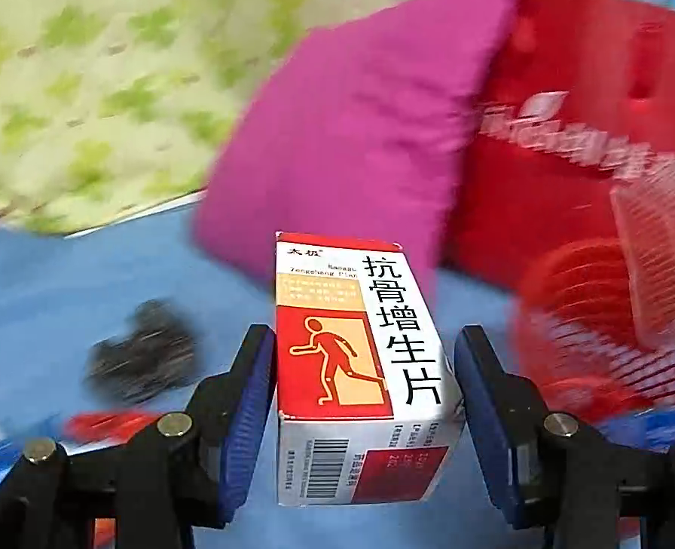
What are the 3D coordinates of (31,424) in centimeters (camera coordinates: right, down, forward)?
(-28.6, 15.0, 34.9)

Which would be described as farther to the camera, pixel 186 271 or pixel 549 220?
pixel 186 271

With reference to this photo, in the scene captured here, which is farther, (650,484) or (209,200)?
(209,200)

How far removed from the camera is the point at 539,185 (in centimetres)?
42.0

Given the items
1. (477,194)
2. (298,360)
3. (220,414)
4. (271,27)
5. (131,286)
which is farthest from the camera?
(271,27)

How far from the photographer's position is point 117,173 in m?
0.773

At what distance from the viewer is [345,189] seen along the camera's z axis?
16.28 inches

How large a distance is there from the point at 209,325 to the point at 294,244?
1.117 feet

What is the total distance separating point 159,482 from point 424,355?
0.241 ft

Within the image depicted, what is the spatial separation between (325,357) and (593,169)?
376 mm

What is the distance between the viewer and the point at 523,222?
0.445 meters

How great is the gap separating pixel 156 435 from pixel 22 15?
0.992 m

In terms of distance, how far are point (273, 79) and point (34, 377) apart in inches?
17.92

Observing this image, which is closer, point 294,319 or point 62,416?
point 294,319

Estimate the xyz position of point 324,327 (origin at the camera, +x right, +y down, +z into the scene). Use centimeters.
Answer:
(-0.3, 1.4, 12.0)

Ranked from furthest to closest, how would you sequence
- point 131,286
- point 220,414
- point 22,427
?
point 131,286 → point 22,427 → point 220,414

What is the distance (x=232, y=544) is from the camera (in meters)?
0.274

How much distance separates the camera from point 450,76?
384 mm

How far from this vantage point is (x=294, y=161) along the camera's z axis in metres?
0.447

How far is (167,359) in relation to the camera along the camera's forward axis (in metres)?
0.373

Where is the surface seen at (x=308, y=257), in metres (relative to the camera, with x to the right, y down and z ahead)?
(-0.009, -0.005, 0.145)

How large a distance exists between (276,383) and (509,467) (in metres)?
0.065

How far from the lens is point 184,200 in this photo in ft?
2.566
